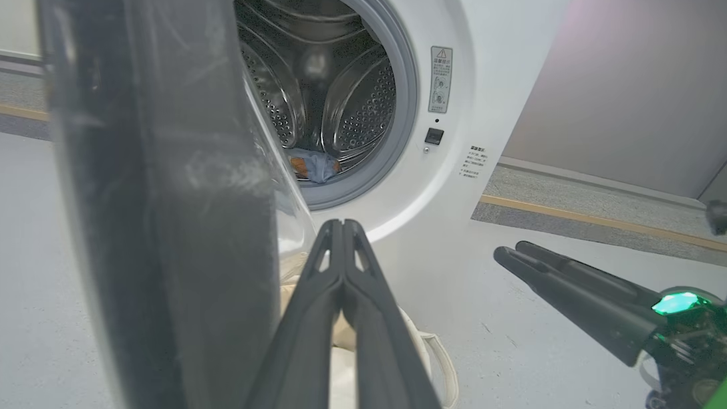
> Determine whether the point at (506, 123) is positioned farther from the camera than the grey wall @ (629, 61).
no
> The point at (41, 327) — depth? Give it in cm.
Maybe 59 cm.
> quick check: the point at (42, 408) or the point at (586, 366) closer to cam?
The point at (42, 408), I think.
